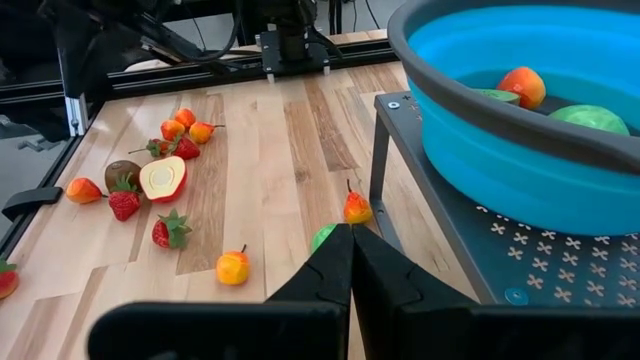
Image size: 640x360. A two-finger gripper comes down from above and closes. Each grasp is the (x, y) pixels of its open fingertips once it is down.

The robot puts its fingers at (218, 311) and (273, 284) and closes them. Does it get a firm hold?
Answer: No

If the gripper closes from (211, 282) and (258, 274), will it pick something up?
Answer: Yes

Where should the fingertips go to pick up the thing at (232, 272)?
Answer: [[209, 287], [261, 261]]

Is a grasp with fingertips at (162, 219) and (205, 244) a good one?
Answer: Yes

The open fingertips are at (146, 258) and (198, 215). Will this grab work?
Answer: Yes

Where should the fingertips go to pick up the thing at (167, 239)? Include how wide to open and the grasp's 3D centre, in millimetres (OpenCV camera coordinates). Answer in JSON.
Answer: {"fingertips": [[148, 252], [201, 222]], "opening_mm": 59, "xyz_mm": [-157, 59, 348]}

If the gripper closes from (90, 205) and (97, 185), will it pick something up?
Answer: Yes

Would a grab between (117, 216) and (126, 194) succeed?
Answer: No

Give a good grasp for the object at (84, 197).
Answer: [[86, 214], [97, 179]]

